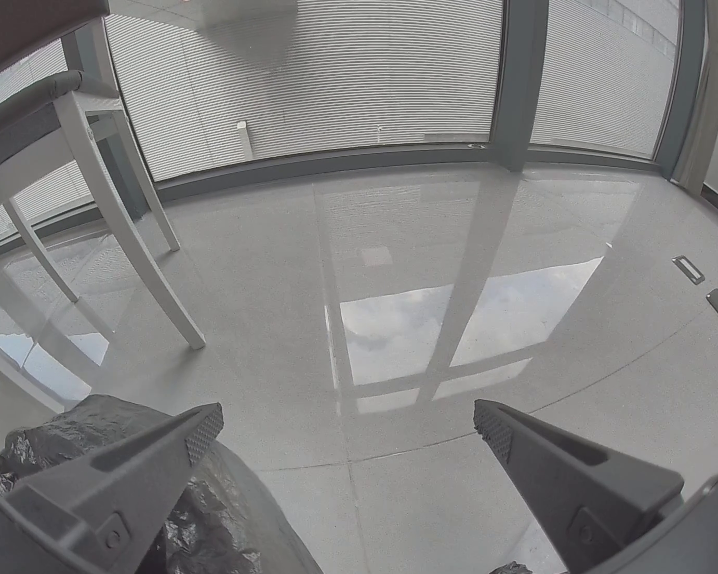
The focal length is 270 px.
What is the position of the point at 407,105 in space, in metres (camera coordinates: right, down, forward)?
(0.186, -0.673, 0.869)

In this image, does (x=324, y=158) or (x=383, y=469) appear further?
(x=324, y=158)

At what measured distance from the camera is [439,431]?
330 millimetres

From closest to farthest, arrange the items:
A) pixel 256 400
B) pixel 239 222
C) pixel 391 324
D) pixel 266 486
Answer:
pixel 266 486 < pixel 256 400 < pixel 391 324 < pixel 239 222

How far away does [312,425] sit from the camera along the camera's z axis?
342 millimetres

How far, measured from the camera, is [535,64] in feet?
2.143

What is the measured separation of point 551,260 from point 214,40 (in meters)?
1.176

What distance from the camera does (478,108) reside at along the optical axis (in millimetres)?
907

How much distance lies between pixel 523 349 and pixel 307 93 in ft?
3.179

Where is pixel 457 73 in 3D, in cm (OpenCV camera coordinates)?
(38.1, -79.2, 80.4)

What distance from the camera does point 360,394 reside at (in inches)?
14.73

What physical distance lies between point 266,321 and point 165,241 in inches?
19.12

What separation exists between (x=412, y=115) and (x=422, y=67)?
0.185 m

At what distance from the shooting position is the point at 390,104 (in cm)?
86.0

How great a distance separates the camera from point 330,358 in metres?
0.418

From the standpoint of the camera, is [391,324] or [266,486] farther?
[391,324]

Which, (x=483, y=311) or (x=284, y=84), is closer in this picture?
(x=483, y=311)

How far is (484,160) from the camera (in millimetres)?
980

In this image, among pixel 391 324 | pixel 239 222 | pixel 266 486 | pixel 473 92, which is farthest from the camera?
pixel 473 92

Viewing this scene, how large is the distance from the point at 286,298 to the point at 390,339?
216mm

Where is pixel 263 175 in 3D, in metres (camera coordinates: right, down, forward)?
(-0.337, -0.394, 0.868)

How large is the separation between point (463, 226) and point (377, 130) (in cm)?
53.9

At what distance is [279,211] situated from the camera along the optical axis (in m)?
0.754
